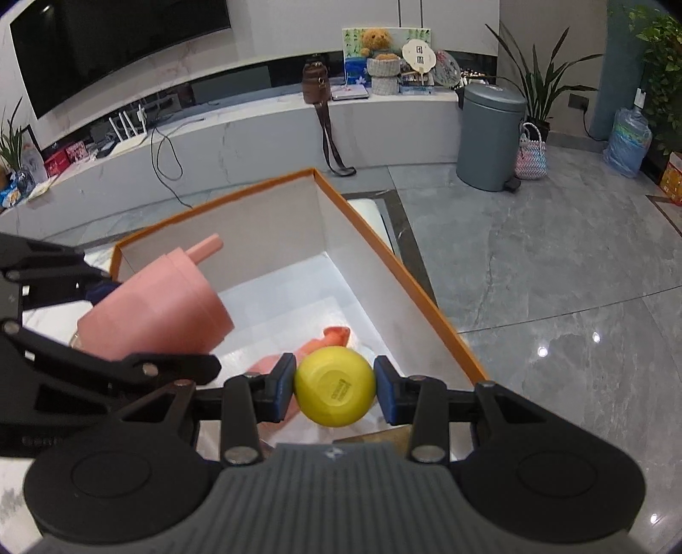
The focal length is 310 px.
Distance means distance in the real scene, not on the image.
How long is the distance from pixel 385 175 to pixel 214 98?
0.92m

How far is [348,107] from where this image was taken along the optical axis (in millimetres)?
1094

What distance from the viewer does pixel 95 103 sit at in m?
1.10

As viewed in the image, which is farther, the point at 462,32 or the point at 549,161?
the point at 549,161

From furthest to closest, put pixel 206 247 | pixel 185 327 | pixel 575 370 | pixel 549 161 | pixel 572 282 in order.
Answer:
pixel 549 161 > pixel 572 282 > pixel 575 370 > pixel 206 247 > pixel 185 327

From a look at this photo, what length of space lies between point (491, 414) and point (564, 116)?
6.683ft

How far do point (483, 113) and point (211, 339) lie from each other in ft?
3.78

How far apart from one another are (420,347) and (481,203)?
3.460 feet

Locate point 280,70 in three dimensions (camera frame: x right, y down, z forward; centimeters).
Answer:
(-25.4, -99.4, 121.1)

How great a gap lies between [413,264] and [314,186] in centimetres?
66.2

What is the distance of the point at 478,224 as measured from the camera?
1.01m

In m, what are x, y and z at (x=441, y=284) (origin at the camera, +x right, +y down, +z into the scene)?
(0.292, -0.008, 0.860)

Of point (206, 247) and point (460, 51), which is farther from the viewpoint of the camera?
point (460, 51)

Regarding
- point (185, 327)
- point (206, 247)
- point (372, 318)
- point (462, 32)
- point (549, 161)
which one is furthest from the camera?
point (549, 161)

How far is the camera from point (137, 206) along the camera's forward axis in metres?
1.33

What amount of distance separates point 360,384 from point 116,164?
1.57 meters

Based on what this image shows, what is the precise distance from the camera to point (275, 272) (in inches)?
14.22

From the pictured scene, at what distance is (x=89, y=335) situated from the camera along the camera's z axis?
118 mm

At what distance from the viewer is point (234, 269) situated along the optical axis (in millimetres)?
337

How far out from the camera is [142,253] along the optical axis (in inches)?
10.62

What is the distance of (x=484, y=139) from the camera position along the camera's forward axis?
3.259 feet

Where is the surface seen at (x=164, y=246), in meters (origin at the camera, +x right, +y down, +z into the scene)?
(-0.166, -0.040, 0.277)
